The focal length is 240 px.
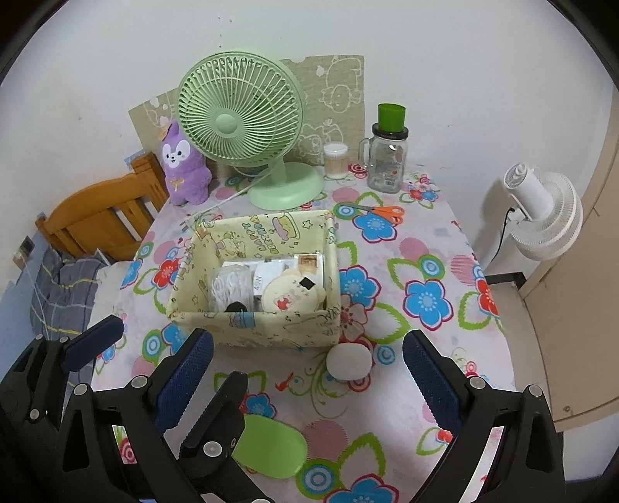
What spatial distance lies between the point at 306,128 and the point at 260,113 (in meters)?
0.259

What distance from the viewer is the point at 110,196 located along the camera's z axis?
0.565 m

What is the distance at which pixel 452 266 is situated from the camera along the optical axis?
347 mm

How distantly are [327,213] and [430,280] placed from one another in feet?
0.623

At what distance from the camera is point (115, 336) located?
118 millimetres

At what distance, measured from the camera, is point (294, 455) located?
0.208m

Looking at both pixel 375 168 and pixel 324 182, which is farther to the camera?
pixel 324 182

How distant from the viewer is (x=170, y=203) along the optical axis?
56.4 centimetres

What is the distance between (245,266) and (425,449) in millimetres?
361

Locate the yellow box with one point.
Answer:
(255, 329)

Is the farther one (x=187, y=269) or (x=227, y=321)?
(x=187, y=269)

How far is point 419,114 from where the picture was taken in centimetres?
44.9

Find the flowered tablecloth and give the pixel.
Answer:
[426, 248]

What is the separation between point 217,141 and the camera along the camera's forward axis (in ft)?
1.054

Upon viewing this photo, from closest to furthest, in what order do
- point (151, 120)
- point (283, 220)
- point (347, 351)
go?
point (347, 351) → point (283, 220) → point (151, 120)

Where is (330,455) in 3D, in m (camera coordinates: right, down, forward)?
(0.026, 0.220, 0.210)

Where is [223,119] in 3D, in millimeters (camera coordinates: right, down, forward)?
(-121, -211, 283)

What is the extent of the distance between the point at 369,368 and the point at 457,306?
0.169 metres

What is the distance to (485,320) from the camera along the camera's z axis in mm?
280
